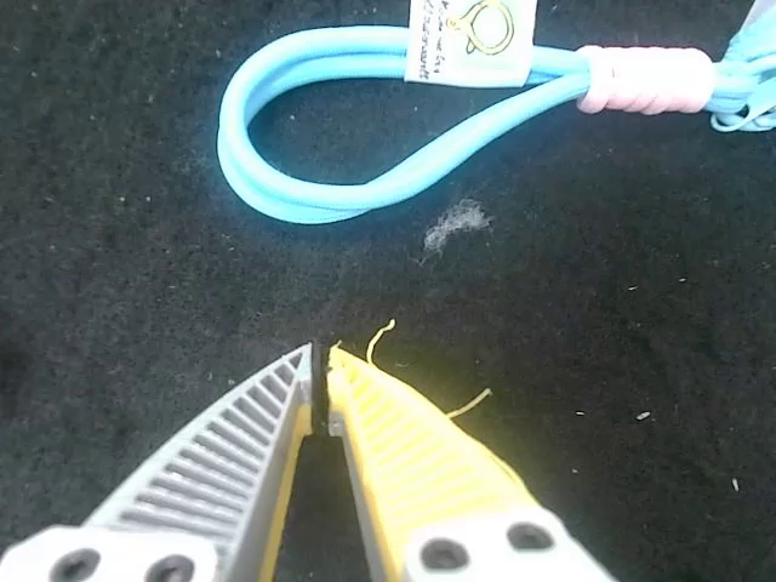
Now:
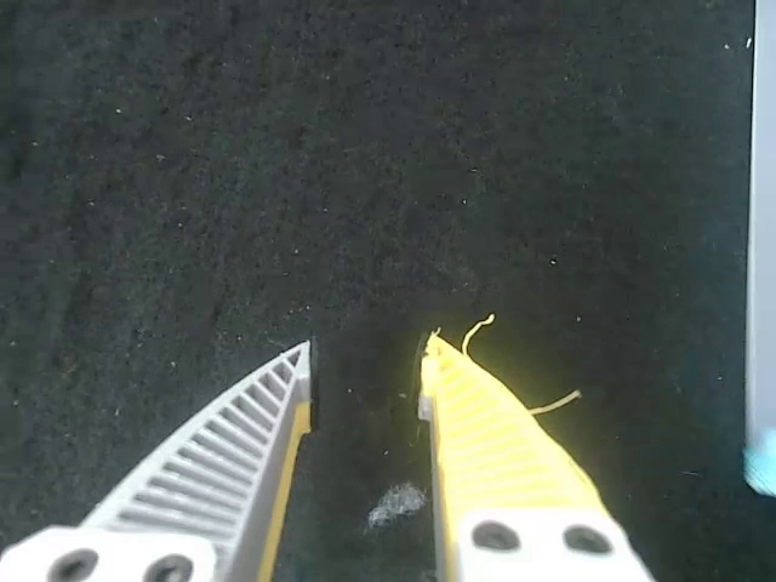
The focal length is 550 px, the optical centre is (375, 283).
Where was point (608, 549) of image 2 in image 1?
on the gripper
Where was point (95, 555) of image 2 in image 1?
on the gripper
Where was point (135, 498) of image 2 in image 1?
on the gripper
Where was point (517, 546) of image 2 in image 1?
on the gripper
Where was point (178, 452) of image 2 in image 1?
on the gripper
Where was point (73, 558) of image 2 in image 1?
on the gripper
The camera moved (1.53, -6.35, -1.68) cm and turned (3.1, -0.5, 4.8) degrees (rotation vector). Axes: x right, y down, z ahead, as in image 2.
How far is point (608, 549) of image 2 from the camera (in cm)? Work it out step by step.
Match in image 1: it moves with the camera, so can't triangulate
Estimated depth ≈ 7.1 cm
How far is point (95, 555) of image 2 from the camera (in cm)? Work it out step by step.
Match in image 1: it moves with the camera, so can't triangulate
Estimated depth ≈ 7.1 cm
